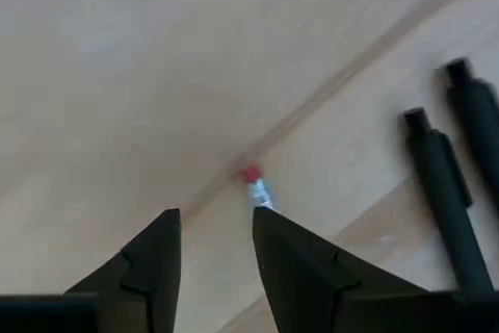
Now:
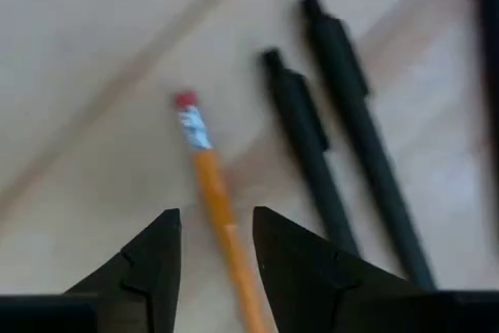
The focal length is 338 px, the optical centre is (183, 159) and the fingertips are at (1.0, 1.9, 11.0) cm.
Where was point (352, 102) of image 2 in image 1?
out of view
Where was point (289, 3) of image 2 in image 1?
[436, 70]
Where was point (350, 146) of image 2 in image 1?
[492, 204]
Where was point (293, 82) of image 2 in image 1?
[435, 140]
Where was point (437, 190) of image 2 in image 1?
out of view
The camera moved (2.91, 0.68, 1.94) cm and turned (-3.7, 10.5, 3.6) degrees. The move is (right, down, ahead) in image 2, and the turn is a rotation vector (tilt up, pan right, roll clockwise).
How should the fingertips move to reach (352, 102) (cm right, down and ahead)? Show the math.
Match in image 1: out of view, so can't triangulate
Estimated depth ≈ 11.8 cm
Right of the camera = (x - centre x) · depth / focal length = (352 - 183) · 11.8 / 338 = 5.9 cm
Down from the camera = (y - centre y) · depth / focal length = (102 - 159) · 11.8 / 338 = -2.0 cm
From the fingertips = (right, down, depth) - fingertips = (5.9, -2.0, 11.8) - (1.0, 1.9, 11.0) = (4.9, -3.9, 0.8) cm
Between the fingers? no
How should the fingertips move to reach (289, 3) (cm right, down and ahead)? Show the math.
Match in image 1: (436, 70)
Lens distortion: small
Without the rotation = (436, 70) rotated by (3.7, -10.5, -3.6) degrees = (348, 45)
Shift in x = 348 - 289 = 59 px
Pixels from centre = 348 - 183 = 165 px
Depth = (focal length · move right - pixels from centre · move ahead) / shift = (338 · 2.91 - 165 · 1.94) / 59 = (983.58 - 320.1) / 59 = 663.48 / 59 = 11.2 cm
Right of the camera = (x - centre x) · depth / focal length = (289 - 183) · 11.2 / 338 = 3.5 cm
Down from the camera = (y - centre y) · depth / focal length = (3 - 159) · 11.2 / 338 = -5.2 cm
From the fingertips = (right, down, depth) - fingertips = (3.5, -5.2, 11.2) - (1.0, 1.9, 11.0) = (2.5, -7.1, 0.2) cm
Between the fingers? no
